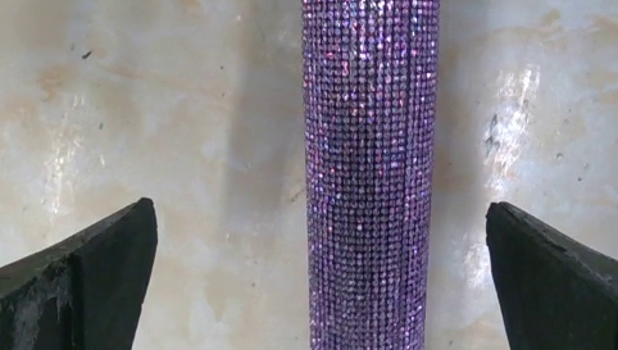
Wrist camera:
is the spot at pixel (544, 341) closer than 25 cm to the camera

Yes

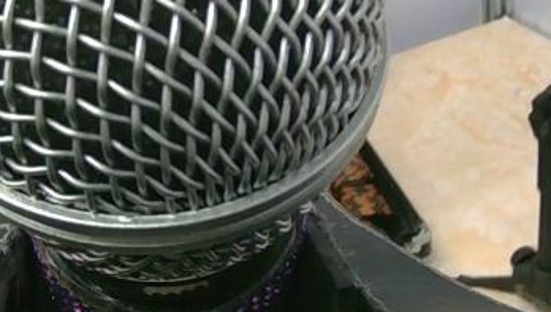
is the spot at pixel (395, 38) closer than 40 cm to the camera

No

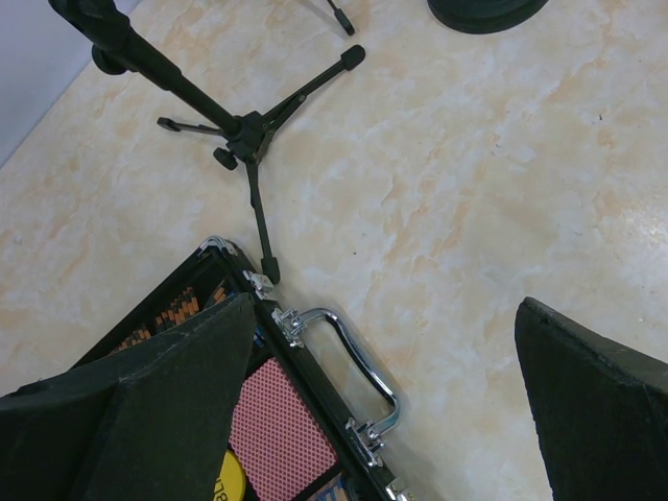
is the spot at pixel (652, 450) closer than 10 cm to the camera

Yes

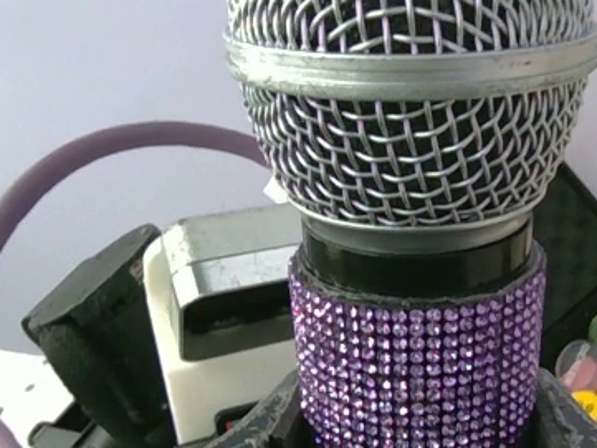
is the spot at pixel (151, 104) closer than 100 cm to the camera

Yes

